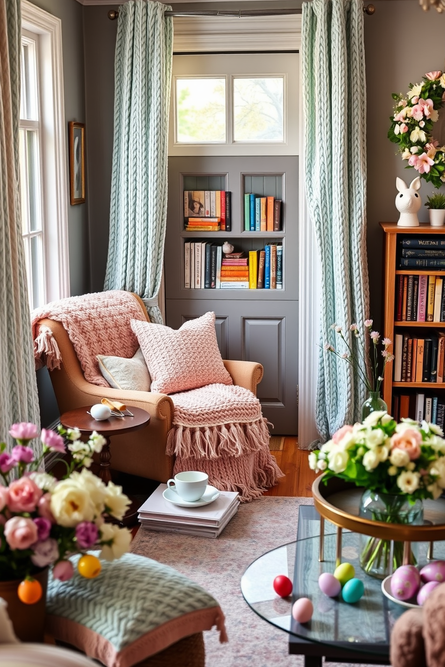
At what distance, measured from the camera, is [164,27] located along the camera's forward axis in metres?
4.19

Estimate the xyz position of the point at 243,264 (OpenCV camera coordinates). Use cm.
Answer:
(12, -40, 457)

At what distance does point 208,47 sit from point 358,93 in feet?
2.96

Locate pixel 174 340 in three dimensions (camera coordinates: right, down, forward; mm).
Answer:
(-234, 33, 3897)

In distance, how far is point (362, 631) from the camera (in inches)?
77.0

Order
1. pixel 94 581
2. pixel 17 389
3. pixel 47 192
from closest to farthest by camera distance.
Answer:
pixel 94 581 < pixel 17 389 < pixel 47 192

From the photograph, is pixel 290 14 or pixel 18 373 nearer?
pixel 18 373

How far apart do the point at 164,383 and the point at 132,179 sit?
1192 millimetres

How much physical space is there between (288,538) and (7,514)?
5.94 ft

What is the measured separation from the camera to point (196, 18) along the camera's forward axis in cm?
428

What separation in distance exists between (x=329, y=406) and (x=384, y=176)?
4.24 feet

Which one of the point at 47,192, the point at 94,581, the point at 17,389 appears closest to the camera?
the point at 94,581

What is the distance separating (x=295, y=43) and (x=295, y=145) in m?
0.54

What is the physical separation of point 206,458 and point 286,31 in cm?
236

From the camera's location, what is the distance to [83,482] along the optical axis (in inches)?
67.2

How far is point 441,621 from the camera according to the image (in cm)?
148

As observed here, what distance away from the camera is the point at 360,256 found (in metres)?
4.15

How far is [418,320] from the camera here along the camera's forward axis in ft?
13.6

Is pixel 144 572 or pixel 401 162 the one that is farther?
pixel 401 162

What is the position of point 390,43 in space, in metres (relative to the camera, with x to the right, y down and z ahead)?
(0.89, -1.54, 4.19)

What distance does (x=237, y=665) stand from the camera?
2.43 meters

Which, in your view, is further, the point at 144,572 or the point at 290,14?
the point at 290,14

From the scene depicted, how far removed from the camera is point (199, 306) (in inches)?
182
